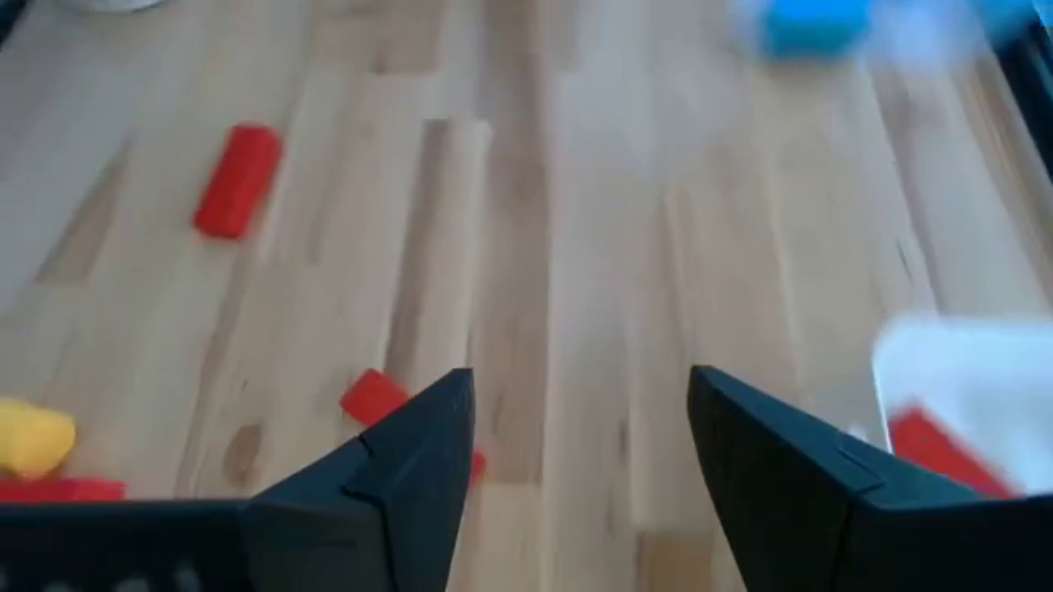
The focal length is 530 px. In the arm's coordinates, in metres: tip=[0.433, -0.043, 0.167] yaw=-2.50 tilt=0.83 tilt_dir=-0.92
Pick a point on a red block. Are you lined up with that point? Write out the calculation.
Red block: at (242, 173)
Spot straight below the gripper: (557, 493)
Gap right in the picture ~ -0.193 m
Gap up in the picture ~ 0.181 m
Picture right, in the arm's axes = (cos(yaw), sin(yaw)) = (cos(-2.50), sin(-2.50)) = (-0.801, -0.598)
Picture up, in the arm's axes = (-sin(yaw), cos(yaw)) = (0.598, -0.801)
Move = gap right * picture right + gap up * picture up = -0.193 * (-0.801, -0.598) + 0.181 * (0.598, -0.801) = (0.263, -0.030) m
Target = tip + move = (0.433, -0.043) + (0.263, -0.030) = (0.696, -0.073) m
Length of the move = sqrt(0.263**2 + (-0.030)**2) = 0.265 m
Lined up (within 0.02 m)? 0.265 >= 0.02, so no
